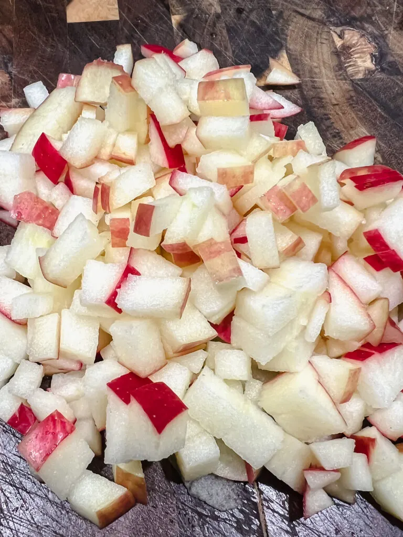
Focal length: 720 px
Estimate depth: the diced apple piece @ 301,406.
Roughly 0.162 metres
Tell me how far into the scene the pink-tinged apple piece @ 44,439 sits, measured from the camera.
Roughly 0.162 metres
Can you measure the apple chunk with peel @ 233,419 to the pink-tinged apple piece @ 44,439?
Roughly 0.042 metres
What depth would a depth sensor at the camera report for the apple chunk with peel @ 233,419?
Roughly 0.162 metres
What is the distance between the camera and the spot at 61,421?
Roughly 0.163 metres
